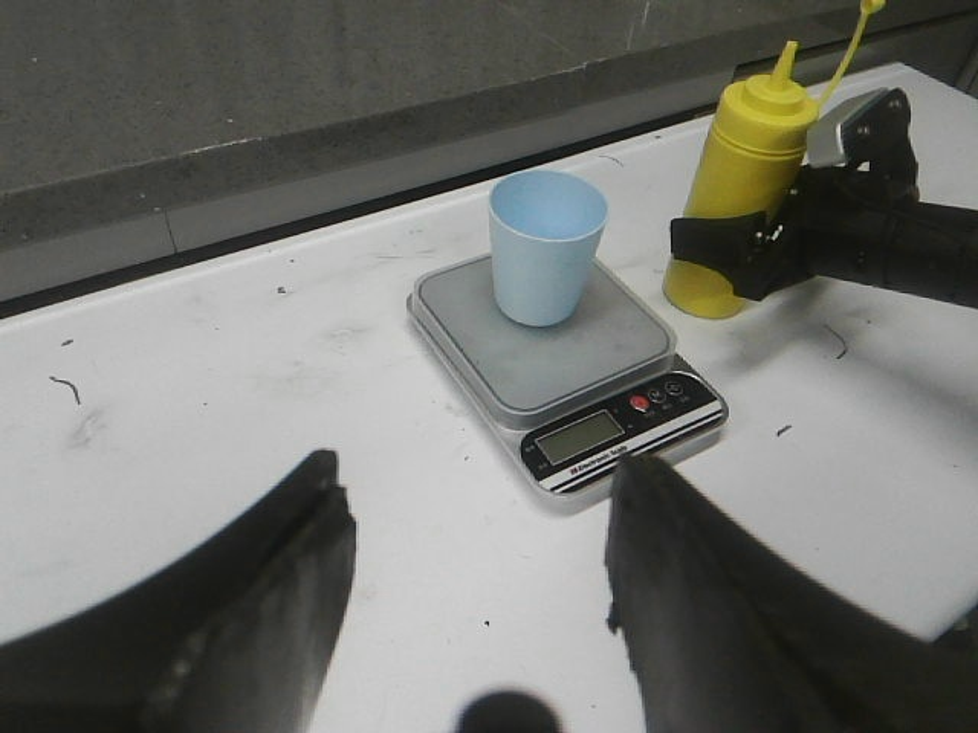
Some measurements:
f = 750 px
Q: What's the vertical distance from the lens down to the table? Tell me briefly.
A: The camera is at 0.381 m.
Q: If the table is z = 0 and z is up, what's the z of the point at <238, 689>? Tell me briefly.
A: It's 0.301 m up.
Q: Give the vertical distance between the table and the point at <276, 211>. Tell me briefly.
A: It's 0.023 m up.
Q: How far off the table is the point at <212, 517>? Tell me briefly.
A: Its height is 0.000 m.
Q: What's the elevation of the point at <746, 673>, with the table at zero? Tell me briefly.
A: It's 0.306 m up.
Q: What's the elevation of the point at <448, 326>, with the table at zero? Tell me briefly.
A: Its height is 0.037 m.
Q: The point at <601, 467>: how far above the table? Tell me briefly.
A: Its height is 0.019 m.
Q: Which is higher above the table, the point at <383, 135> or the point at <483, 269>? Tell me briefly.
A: It's the point at <383, 135>.
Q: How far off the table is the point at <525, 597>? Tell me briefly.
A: Its height is 0.000 m.
